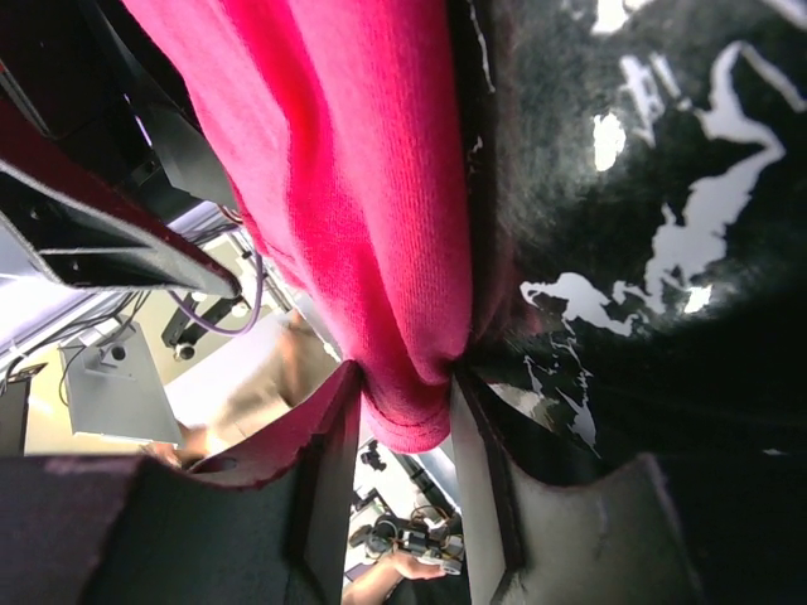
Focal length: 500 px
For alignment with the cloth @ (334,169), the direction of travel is left.
